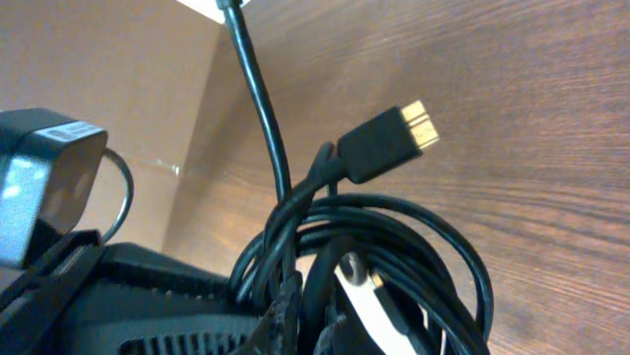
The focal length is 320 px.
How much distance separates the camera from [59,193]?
0.106m

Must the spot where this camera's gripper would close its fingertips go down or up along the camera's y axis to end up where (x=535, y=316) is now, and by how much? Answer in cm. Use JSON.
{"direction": "down", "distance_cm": 5.0}

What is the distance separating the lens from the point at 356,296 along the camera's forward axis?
0.982ft

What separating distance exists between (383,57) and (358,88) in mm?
42

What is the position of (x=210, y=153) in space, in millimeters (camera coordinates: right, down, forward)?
(-226, -50, 705)

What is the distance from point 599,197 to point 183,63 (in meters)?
0.866

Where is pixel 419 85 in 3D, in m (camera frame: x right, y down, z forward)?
(0.102, -0.086, 0.301)

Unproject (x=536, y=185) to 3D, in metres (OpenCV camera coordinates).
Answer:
(0.147, 0.006, 0.208)

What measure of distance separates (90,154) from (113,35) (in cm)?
78.4

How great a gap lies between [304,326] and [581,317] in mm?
194

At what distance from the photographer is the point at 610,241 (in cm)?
17.4

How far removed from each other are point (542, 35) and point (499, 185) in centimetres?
11.2

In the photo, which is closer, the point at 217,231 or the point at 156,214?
the point at 217,231

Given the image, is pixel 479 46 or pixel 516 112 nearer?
pixel 516 112

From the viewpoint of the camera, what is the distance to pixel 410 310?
0.133 metres

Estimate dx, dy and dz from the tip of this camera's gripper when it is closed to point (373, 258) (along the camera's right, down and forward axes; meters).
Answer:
(0.024, -0.003, 0.030)

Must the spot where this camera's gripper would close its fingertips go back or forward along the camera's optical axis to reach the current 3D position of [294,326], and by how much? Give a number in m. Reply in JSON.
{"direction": "back", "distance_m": 0.032}

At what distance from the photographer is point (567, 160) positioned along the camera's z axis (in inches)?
7.80

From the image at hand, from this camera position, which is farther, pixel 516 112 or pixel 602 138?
pixel 516 112

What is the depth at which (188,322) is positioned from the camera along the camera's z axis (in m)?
0.122

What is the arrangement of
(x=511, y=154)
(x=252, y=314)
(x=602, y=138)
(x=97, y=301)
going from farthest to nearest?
1. (x=511, y=154)
2. (x=602, y=138)
3. (x=252, y=314)
4. (x=97, y=301)

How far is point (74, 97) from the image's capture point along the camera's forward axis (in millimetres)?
701

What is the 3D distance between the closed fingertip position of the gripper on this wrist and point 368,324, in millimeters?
217

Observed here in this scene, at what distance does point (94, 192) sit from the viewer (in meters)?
0.737

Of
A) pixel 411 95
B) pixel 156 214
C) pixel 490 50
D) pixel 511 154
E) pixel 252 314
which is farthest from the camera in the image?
pixel 156 214

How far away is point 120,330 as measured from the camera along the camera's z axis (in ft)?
0.357

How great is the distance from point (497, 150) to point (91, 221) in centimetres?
83.3
